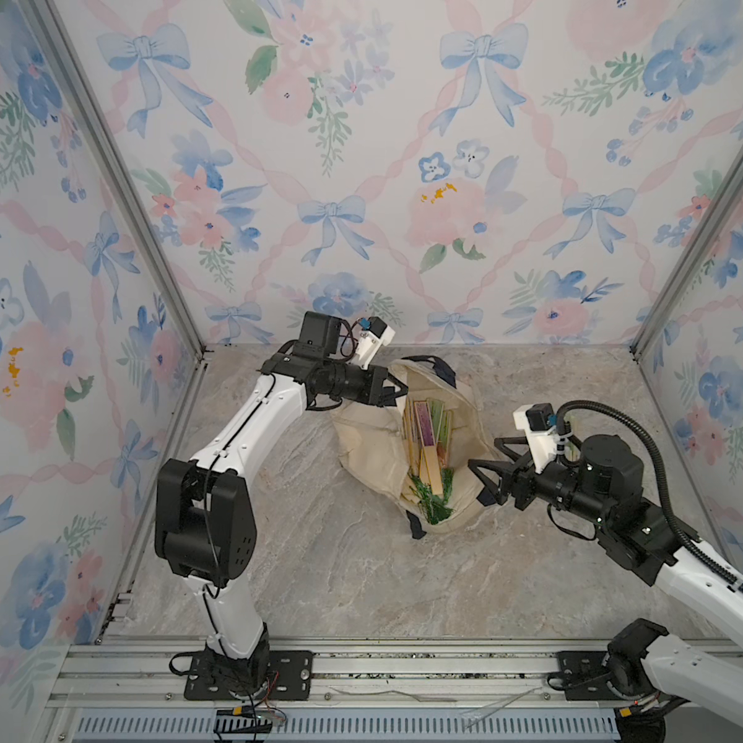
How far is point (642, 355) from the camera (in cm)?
126.5
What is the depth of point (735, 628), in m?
0.476
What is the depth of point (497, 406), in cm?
111.9
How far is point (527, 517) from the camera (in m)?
0.940
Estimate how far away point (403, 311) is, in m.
1.195
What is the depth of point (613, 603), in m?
0.836
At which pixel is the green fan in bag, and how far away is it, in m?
(436, 507), 0.922 m
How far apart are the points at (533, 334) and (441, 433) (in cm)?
43.5
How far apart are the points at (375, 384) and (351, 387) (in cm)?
4.0
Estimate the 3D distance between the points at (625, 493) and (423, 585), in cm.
43.9
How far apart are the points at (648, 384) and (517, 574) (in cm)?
67.7
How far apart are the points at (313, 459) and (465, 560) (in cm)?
38.6
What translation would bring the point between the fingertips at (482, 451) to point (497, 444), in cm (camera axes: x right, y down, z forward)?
2.9, -0.8, 2.3
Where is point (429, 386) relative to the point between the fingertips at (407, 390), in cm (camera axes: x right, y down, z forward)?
4.0, -0.8, -0.3
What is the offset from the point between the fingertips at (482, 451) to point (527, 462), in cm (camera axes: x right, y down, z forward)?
4.9, 0.5, -7.9
